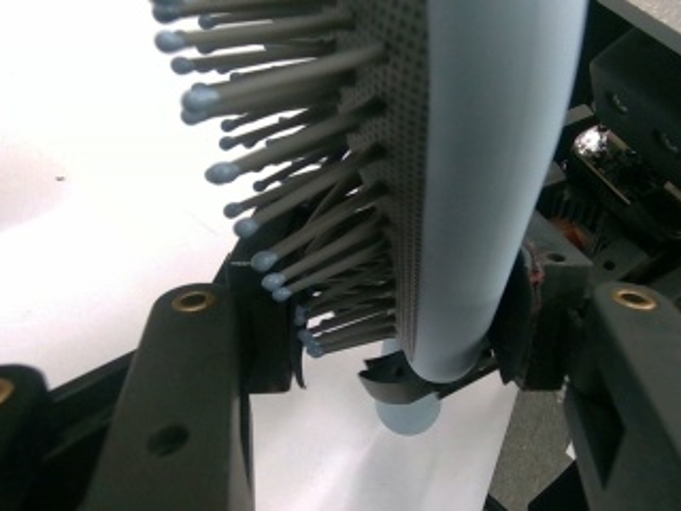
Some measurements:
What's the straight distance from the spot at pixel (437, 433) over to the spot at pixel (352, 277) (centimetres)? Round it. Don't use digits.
twenty centimetres
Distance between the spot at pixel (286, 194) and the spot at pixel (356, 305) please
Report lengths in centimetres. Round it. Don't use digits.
three centimetres
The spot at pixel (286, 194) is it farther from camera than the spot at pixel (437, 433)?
no
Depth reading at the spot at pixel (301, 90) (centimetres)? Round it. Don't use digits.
seven centimetres
